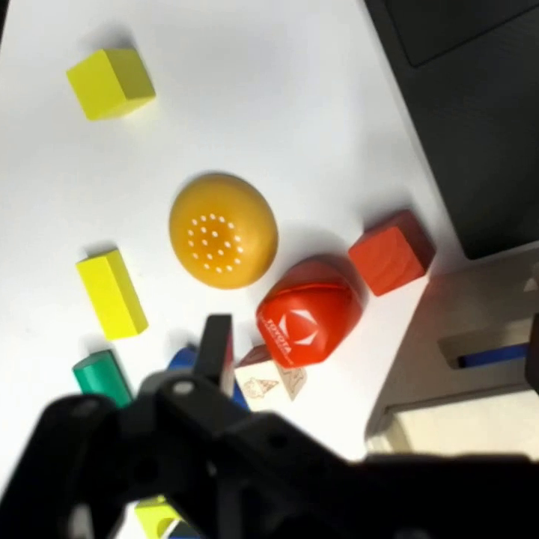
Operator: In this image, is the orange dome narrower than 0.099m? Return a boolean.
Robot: true
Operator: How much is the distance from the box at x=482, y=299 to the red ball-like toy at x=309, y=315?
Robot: distance from the box to the red ball-like toy is roughly 0.082m
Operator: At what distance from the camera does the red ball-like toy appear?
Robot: The distance from the camera to the red ball-like toy comes out to 0.269m.
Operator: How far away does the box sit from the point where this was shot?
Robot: The distance from the camera to the box is 0.223m.
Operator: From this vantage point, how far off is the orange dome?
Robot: Along the camera's viewing axis, the orange dome is 0.302m out.
